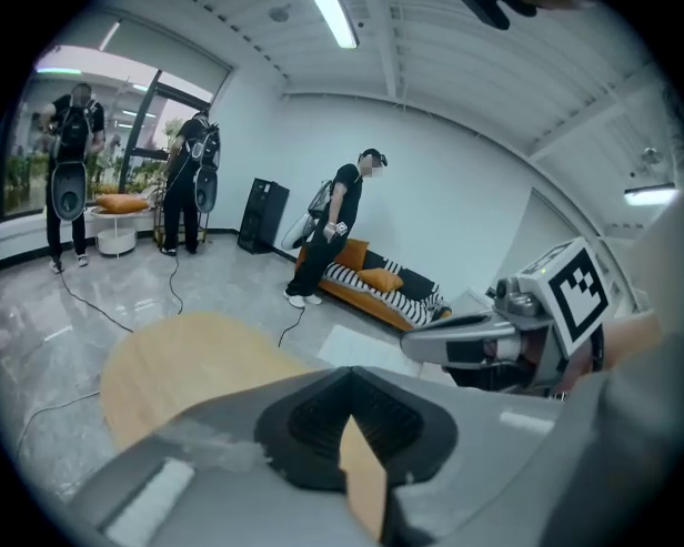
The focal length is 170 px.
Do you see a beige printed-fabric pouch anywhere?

No

At which pixel can you see the orange sofa, and how far away, in meters? If it isn't there, say "None".

(374, 307), 1.55 m

